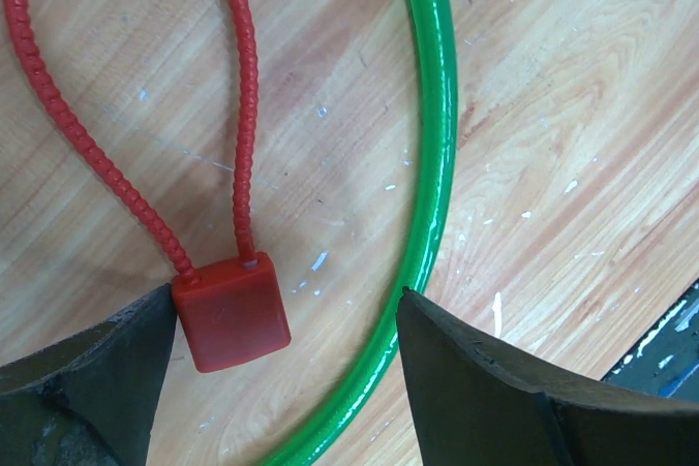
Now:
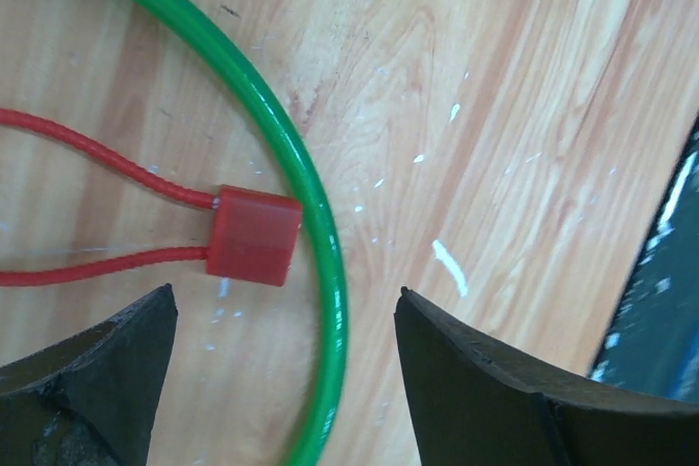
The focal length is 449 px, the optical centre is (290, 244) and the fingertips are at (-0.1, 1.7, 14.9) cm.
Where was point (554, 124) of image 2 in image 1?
[624, 233]
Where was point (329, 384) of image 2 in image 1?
[360, 386]
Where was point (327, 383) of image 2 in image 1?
[358, 385]
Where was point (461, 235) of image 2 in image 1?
[518, 296]
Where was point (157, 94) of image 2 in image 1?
[366, 37]
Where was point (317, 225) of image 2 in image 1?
[425, 238]
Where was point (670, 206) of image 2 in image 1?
[653, 334]
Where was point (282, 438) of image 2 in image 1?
[289, 426]
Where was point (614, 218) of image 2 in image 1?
[617, 329]
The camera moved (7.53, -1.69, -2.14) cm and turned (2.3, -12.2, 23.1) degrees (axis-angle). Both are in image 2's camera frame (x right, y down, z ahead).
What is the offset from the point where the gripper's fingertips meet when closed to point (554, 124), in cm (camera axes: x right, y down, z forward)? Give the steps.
Match in image 1: (624, 233)
Lens distortion: small
Corrected for the turn = (624, 233) rotated by (-2.3, 12.2, -23.1) degrees = (761, 72)
Shift in x = 761 - 554 = 207 px
Pixels from centre = 761 - 290 = 471 px
Depth = (focal length * move right - pixels from centre * move ahead) / shift = (449 * 7.53 - 471 * (-2.14)) / 207 = (3380.97 - (-1007.94)) / 207 = 4388.91 / 207 = 21.2 cm
Right of the camera ~ 12.6 cm
Down from the camera ~ -5.8 cm
From the fingertips = (right, down, depth) - fingertips = (12.6, -5.8, 21.2) - (-0.1, 1.7, 14.9) = (12.7, -7.5, 6.3) cm
Between the fingers? no
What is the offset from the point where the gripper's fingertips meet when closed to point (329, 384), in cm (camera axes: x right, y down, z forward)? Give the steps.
Match in image 1: (360, 386)
Lens distortion: small
Corrected for the turn = (360, 386) rotated by (-2.3, 12.2, -23.1) degrees = (522, 354)
Shift in x = 522 - 329 = 193 px
Pixels from centre = 522 - 290 = 232 px
Depth = (focal length * move right - pixels from centre * move ahead) / shift = (449 * 7.53 - 232 * (-2.14)) / 193 = (3380.97 - (-496.48)) / 193 = 3877.45 / 193 = 20.1 cm
Right of the camera = (x - centre x) * depth / focal length = (329 - 290) * 20.1 / 449 = 1.7 cm
Down from the camera = (y - centre y) * depth / focal length = (384 - 244) * 20.1 / 449 = 6.3 cm
From the fingertips = (right, down, depth) - fingertips = (1.7, 6.3, 20.1) - (-0.1, 1.7, 14.9) = (1.8, 4.6, 5.2) cm
Between the fingers? no
